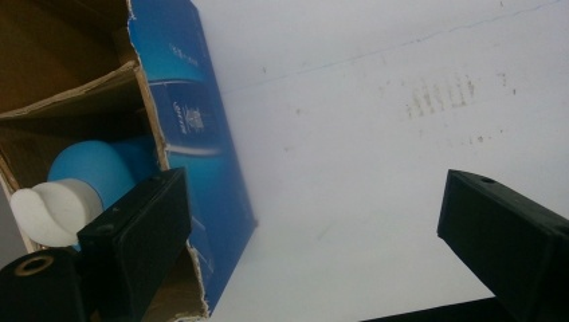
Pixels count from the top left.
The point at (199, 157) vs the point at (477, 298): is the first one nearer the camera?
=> Yes.
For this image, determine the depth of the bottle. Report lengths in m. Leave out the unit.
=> 0.151
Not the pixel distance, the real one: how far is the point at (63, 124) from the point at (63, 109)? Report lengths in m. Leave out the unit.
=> 0.032
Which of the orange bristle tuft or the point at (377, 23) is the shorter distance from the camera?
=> Not in view.
